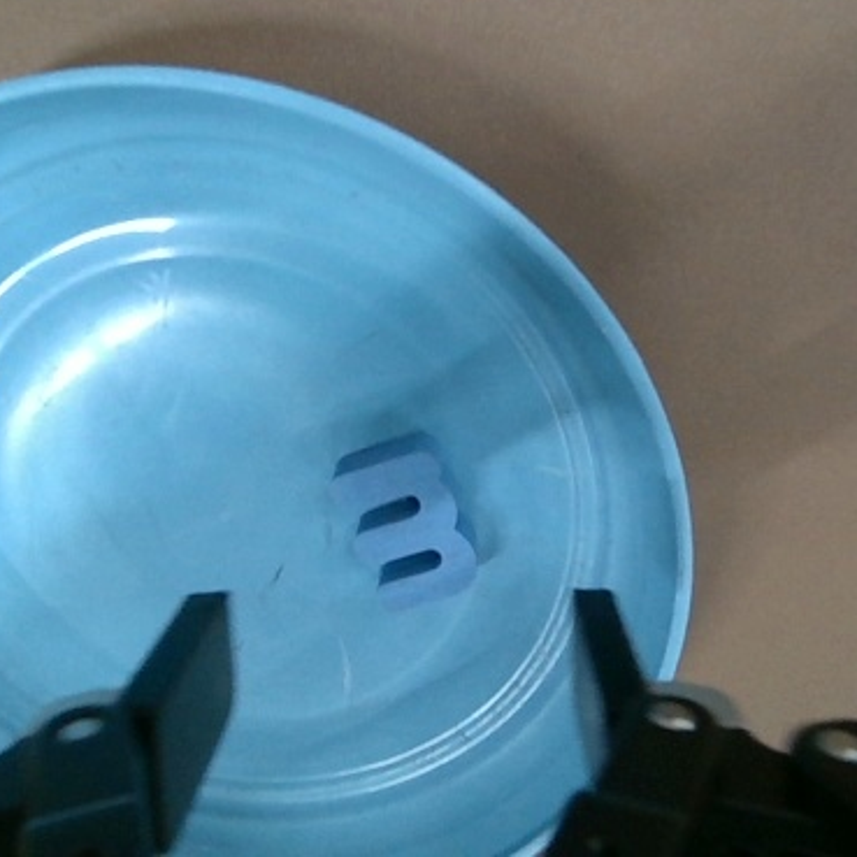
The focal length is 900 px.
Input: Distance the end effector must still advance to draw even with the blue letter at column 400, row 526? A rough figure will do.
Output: 0.03 m
